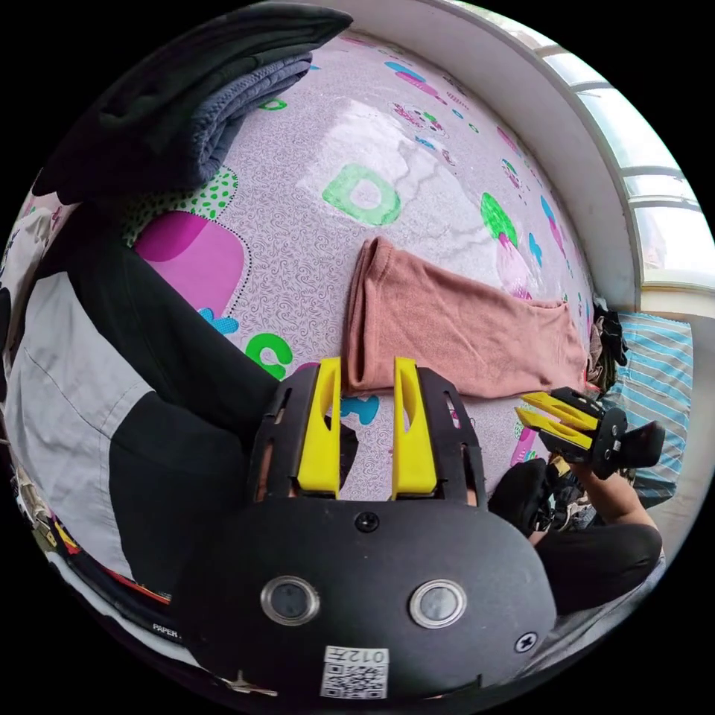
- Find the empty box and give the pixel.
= empty box not visible
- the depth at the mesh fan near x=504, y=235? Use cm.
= mesh fan not visible
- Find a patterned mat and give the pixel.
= x=299, y=224
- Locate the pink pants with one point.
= x=462, y=335
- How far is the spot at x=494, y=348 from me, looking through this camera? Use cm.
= 34.0
